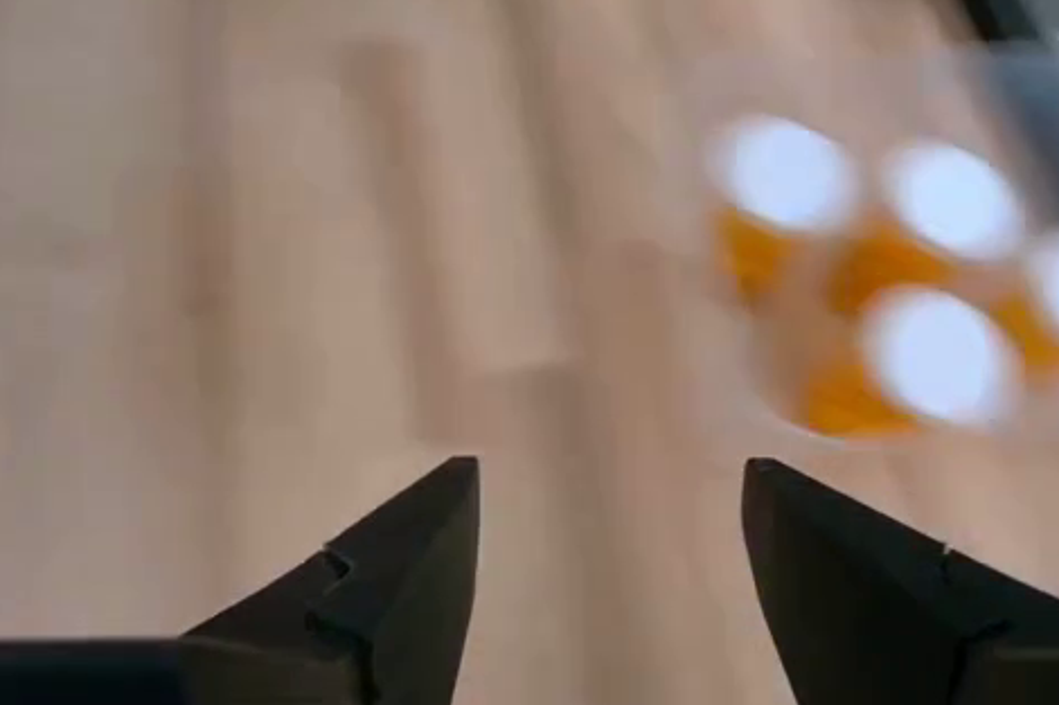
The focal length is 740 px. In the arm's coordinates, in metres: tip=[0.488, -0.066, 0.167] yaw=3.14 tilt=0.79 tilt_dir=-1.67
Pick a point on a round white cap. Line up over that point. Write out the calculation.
Round white cap: pixel (954, 201)
Going straight down, the gripper lands at: (541, 605)
Gap right in the image ≈ 0.141 m
Gap up in the image ≈ 0.129 m
Image right, in the arm's axes = (cos(yaw), sin(yaw)) = (cos(3.14), sin(3.14)) = (-1.000, 0.002)
Image up, in the arm's axes = (-sin(yaw), cos(yaw)) = (-0.002, -1.000)
Move = gap right · image right + gap up · image up = 0.141 · (-1.000, 0.002) + 0.129 · (-0.002, -1.000) = (-0.141, -0.129) m
New position = tip + move = (0.488, -0.066) + (-0.141, -0.129) = (0.347, -0.195) m
Distance to move = √((-0.141)² + (-0.129)²) = 0.191 m
Lined up already (within 0.02 m)? 0.191 ≥ 0.02, so no
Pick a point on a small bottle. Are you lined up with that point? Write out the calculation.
Small bottle: pixel (785, 174)
Going straight down, the gripper lands at: (541, 605)
Gap right in the image ≈ 0.078 m
Gap up in the image ≈ 0.134 m
Image right, in the arm's axes = (cos(yaw), sin(yaw)) = (cos(3.14), sin(3.14)) = (-1.000, 0.002)
Image up, in the arm's axes = (-sin(yaw), cos(yaw)) = (-0.002, -1.000)
Move = gap right · image right + gap up · image up = 0.078 · (-1.000, 0.002) + 0.134 · (-0.002, -1.000) = (-0.078, -0.134) m
New position = tip + move = (0.488, -0.066) + (-0.078, -0.134) = (0.410, -0.200) m
Distance to move = √((-0.078)² + (-0.134)²) = 0.155 m
Lined up (within 0.02 m)? 0.155 ≥ 0.02, so no
